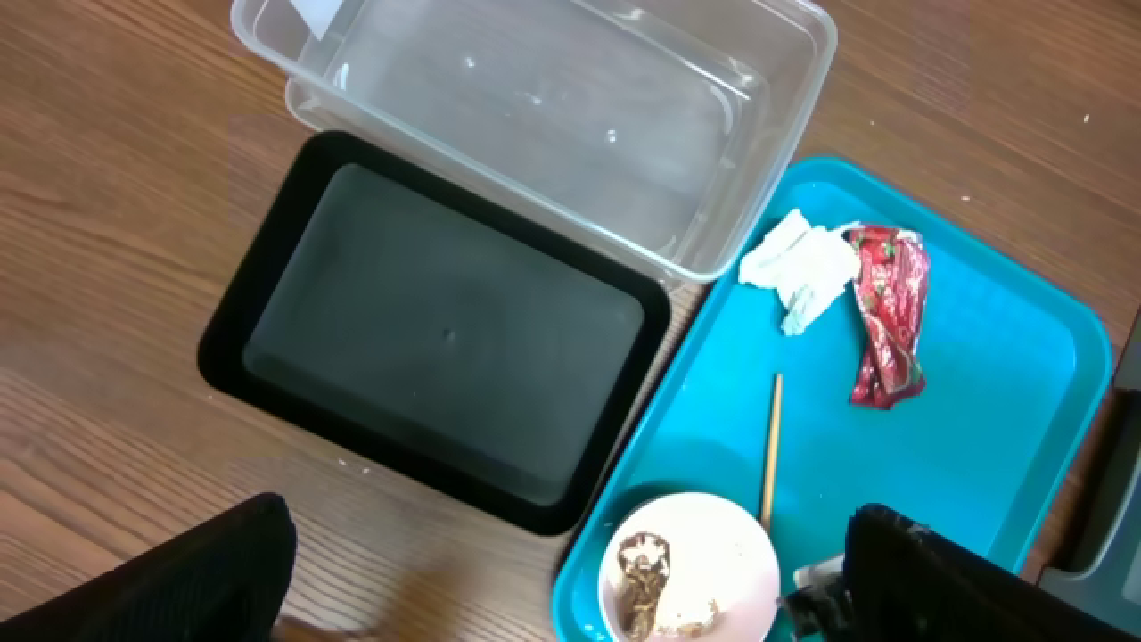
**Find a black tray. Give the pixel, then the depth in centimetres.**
x=428, y=339, 41.2 cm

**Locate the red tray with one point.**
There isn't a red tray in this view.

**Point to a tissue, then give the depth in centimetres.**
x=797, y=268, 41.2 cm

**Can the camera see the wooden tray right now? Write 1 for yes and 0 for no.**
0

